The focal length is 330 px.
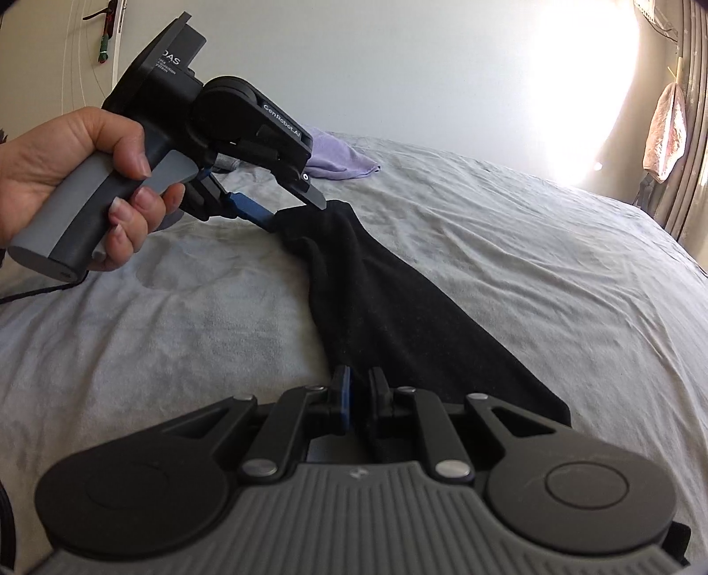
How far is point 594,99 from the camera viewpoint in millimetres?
1277

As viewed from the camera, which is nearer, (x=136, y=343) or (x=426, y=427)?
(x=426, y=427)

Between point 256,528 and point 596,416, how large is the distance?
0.736ft

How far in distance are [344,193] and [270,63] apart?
1.058 meters

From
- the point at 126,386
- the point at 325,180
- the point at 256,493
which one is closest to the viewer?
the point at 256,493

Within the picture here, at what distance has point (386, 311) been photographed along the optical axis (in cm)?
20.6

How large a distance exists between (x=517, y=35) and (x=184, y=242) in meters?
1.714

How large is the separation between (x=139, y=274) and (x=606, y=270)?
56.8 cm

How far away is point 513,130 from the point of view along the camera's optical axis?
4.516 feet

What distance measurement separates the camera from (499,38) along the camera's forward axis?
107.6 cm

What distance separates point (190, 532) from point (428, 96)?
5.078 ft

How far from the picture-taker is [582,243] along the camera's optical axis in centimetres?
46.3

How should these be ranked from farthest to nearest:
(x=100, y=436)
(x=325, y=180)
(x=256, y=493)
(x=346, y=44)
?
(x=346, y=44) → (x=325, y=180) → (x=100, y=436) → (x=256, y=493)

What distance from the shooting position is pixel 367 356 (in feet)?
0.535

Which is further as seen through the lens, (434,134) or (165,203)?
(434,134)

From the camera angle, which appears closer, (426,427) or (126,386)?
(426,427)

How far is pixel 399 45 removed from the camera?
3.545 feet

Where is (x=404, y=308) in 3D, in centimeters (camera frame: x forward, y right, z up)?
(21.0, 3.1, -0.8)

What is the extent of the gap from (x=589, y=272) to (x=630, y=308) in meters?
0.078

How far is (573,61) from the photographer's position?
3.740ft

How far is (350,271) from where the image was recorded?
23.4 centimetres

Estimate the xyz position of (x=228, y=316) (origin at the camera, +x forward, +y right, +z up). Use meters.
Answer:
(0.190, -0.077, -0.013)

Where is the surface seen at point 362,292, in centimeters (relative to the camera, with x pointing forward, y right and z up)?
(22.0, 0.4, 0.2)
